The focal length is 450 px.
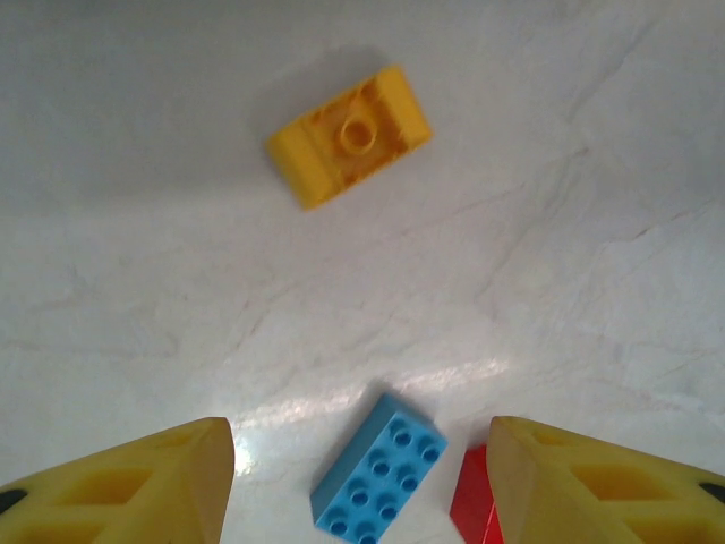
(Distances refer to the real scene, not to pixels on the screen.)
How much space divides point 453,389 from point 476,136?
120mm

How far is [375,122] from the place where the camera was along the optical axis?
16.9 centimetres

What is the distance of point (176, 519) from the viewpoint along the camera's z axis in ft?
0.215

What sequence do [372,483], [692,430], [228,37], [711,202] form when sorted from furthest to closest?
1. [692,430]
2. [711,202]
3. [372,483]
4. [228,37]

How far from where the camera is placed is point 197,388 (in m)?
0.193

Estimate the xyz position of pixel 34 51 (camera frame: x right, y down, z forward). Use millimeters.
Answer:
(-117, -81, 160)

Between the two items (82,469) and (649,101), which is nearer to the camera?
(82,469)

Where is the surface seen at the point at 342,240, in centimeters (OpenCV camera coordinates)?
(-0.6, -1.4, 19.4)

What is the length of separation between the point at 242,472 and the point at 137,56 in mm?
180

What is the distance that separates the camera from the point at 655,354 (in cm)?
23.9

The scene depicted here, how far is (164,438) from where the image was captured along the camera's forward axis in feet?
0.262

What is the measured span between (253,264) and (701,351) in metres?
0.248

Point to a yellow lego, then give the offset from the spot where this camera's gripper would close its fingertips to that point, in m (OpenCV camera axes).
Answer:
(349,134), offset (-0.003, -0.088, 0.075)

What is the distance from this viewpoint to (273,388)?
200 millimetres

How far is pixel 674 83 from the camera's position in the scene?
0.214 m

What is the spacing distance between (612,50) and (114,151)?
0.222 meters

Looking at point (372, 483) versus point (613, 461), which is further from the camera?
point (372, 483)

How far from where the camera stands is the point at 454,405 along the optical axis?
22.0cm

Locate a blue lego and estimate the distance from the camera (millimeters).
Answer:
[377,482], 196 millimeters
